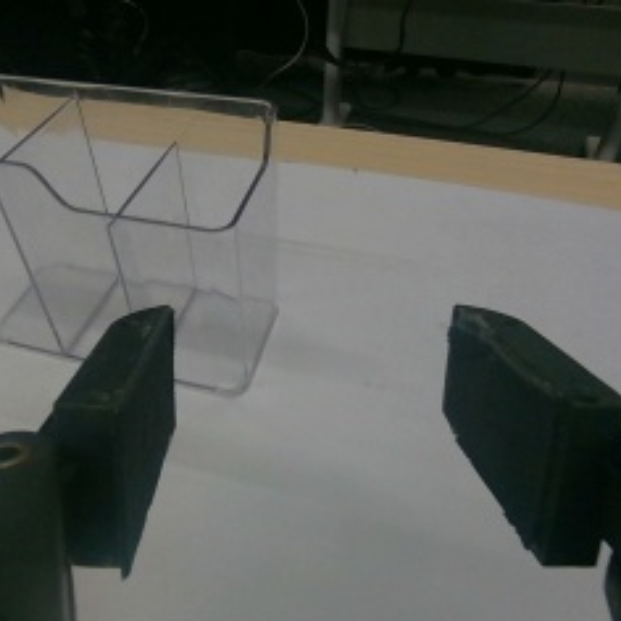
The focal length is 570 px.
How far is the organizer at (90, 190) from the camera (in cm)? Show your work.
True span ≈ 11.4 cm
Edge pixels: (67, 356), (94, 86)
Apparent span = √((94 - 67)² + (356 - 86)²) = 271 px
Distance from the camera = focal length × true span / apparent span = 570 × 11.4 / 271 = 24.0 cm
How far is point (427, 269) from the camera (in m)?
0.289
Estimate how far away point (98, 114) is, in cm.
23.2
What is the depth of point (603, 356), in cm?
24.7
